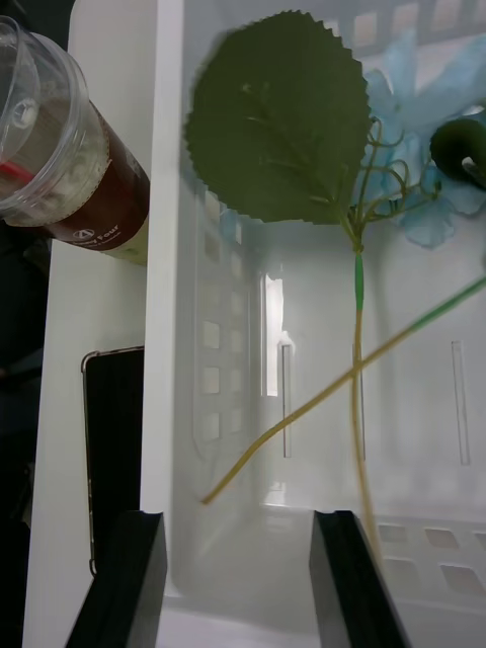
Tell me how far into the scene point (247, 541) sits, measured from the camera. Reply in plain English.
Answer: It's roughly 21.8cm from the lens.
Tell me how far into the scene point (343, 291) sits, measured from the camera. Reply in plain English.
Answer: It's roughly 27.0cm from the lens.
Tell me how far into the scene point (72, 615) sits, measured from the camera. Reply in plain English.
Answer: It's roughly 29.7cm from the lens.
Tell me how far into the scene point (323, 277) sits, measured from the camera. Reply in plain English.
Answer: It's roughly 27.5cm from the lens.
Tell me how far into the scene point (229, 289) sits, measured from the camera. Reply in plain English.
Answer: It's roughly 25.2cm from the lens.
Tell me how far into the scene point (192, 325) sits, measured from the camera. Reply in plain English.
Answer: It's roughly 20.2cm from the lens.
